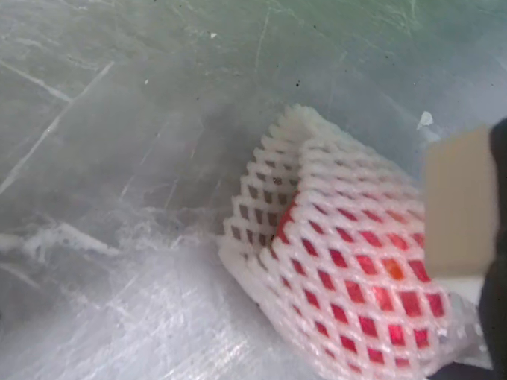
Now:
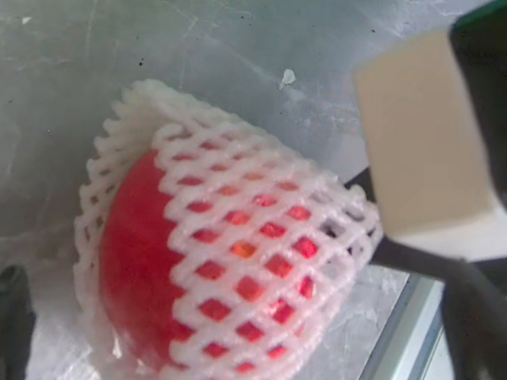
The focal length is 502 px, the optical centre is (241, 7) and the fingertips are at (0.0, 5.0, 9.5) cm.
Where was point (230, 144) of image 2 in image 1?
[359, 168]
